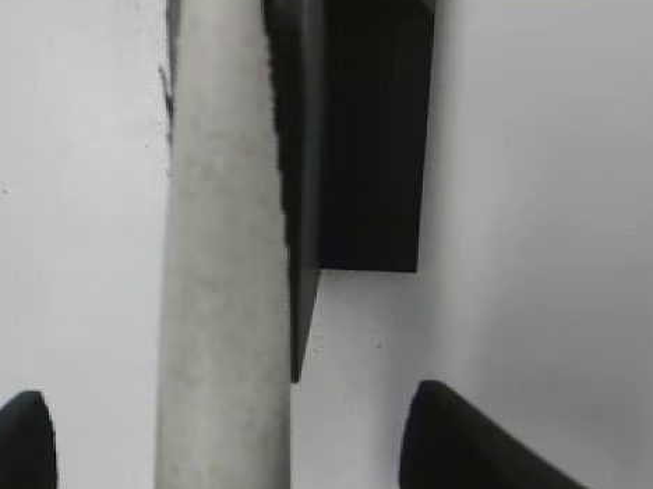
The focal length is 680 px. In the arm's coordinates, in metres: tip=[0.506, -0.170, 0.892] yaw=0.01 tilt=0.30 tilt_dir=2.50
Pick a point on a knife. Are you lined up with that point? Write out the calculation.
Knife: at (218, 411)
Spot straight below the gripper: (230, 442)
Error right in the image ≈ 0.005 m
Error up in the image ≈ 0.019 m
Image right, in the arm's axes = (cos(yaw), sin(yaw)) = (cos(0.01), sin(0.01)) = (1.000, 0.010)
Image up, in the arm's axes = (-sin(yaw), cos(yaw)) = (-0.010, 1.000)
Move = error right × image right + error up × image up = 0.005 × (1.000, 0.010) + 0.019 × (-0.010, 1.000) = (0.005, 0.019) m
Target = tip + move = (0.506, -0.170) + (0.005, 0.019) = (0.511, -0.151) m
Length of the move = √(0.005² + 0.019²) = 0.01965 m
Lined up (within 0.02 m)? 0.01965 < 0.02, so yes
